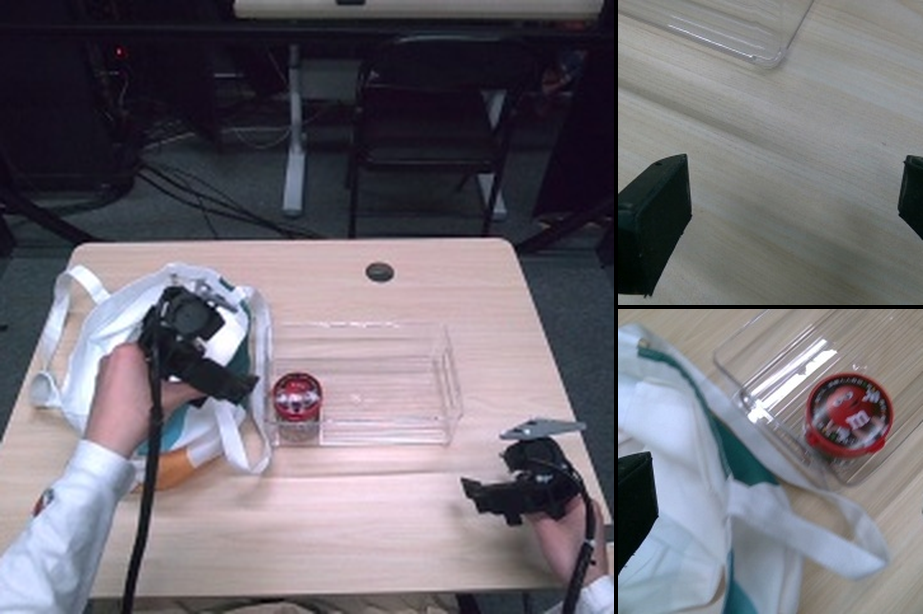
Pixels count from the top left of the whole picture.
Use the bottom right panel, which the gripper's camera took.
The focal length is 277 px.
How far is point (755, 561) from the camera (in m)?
0.19
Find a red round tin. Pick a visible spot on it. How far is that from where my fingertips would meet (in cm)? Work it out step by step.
Where the fingertips would meet: pixel (795, 466), depth ≈ 11.2 cm
Red round tin: pixel (848, 415), depth ≈ 21.5 cm
Ahead = object depth - fingertip depth = 21.5 - 11.2 = 10.3 cm
Right of the fingertips ≈ 5.1 cm
Down from the fingertips ≈ -3.8 cm
Straight-line distance = sqrt(ahead^2 + right^2 + down^2) = sqrt(10.3^2 + 5.1^2 + (-3.8)^2) = 12.1 cm
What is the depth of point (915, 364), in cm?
30.1
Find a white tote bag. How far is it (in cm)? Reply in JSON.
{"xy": [622, 423], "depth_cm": 25.2}
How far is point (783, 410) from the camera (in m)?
0.29
